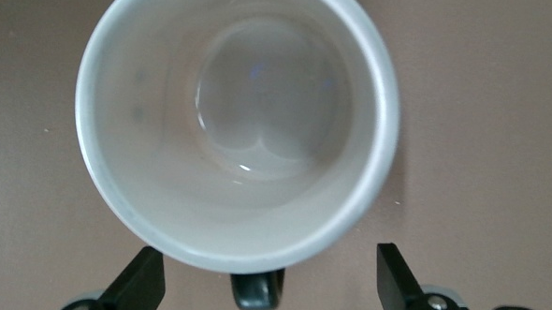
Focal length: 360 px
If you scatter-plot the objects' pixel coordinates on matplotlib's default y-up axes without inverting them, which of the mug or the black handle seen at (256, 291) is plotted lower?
The mug.
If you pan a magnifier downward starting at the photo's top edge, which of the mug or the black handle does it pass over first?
The mug.
